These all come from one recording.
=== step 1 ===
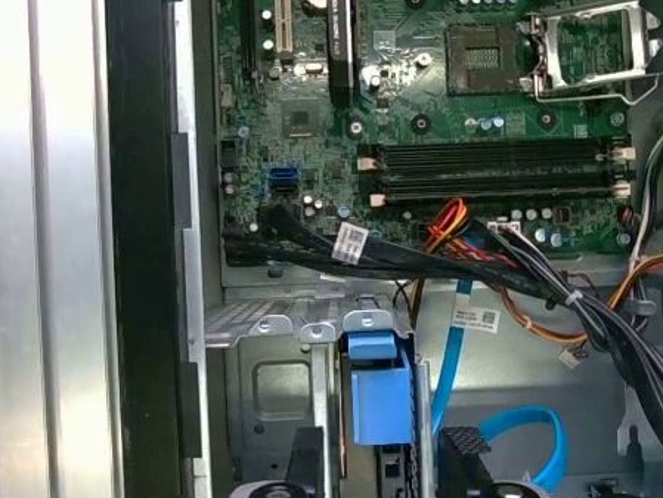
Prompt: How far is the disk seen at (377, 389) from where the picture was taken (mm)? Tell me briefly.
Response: The disk seen at (377, 389) sits 209 mm from the camera.

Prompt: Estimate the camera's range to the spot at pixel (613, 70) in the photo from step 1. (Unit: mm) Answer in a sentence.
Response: Looking through the camera, the spot at pixel (613, 70) in the photo from step 1 is about 340 mm away.

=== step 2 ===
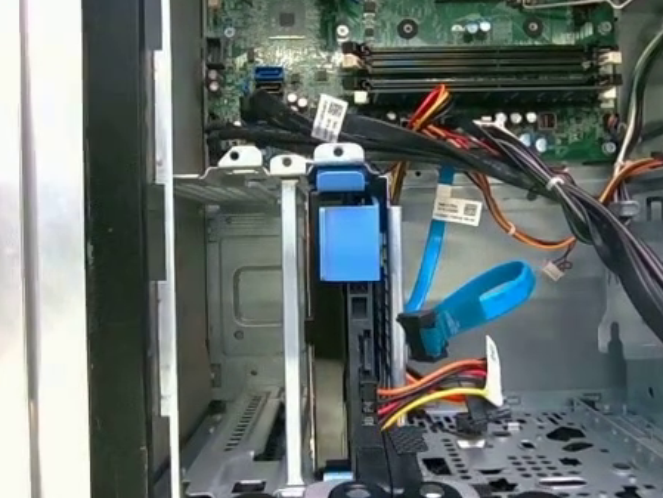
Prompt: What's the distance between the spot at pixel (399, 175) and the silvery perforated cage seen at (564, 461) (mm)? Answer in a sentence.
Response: The spot at pixel (399, 175) and the silvery perforated cage seen at (564, 461) are 158 mm apart.

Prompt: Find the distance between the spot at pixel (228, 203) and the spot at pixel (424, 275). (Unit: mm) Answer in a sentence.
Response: Measured in 3D, the distance from the spot at pixel (228, 203) to the spot at pixel (424, 275) is 125 mm.

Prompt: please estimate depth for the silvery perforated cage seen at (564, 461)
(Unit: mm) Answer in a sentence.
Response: The depth of the silvery perforated cage seen at (564, 461) is 276 mm.

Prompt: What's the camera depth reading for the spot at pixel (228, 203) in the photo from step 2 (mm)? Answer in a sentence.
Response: The camera sees the spot at pixel (228, 203) in the photo from step 2 at a depth of 347 mm.

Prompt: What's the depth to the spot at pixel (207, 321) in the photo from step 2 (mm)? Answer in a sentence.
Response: The spot at pixel (207, 321) in the photo from step 2 appears at a camera distance of 356 mm.

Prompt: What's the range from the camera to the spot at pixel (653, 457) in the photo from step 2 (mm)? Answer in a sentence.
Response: In camera coordinates, the spot at pixel (653, 457) in the photo from step 2 has a depth of 259 mm.

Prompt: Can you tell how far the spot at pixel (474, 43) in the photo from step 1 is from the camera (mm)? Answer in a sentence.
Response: The spot at pixel (474, 43) in the photo from step 1 lies at roughly 342 mm from the camera.

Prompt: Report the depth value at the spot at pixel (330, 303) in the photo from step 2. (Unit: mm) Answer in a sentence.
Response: The range from the camera to the spot at pixel (330, 303) in the photo from step 2 is 210 mm.

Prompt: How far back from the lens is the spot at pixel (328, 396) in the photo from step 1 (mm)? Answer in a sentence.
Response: The scene depth at the spot at pixel (328, 396) in the photo from step 1 is 212 mm.

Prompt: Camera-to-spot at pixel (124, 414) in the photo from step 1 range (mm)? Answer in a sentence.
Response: The distance between the lens and the spot at pixel (124, 414) in the photo from step 1 is 192 mm.

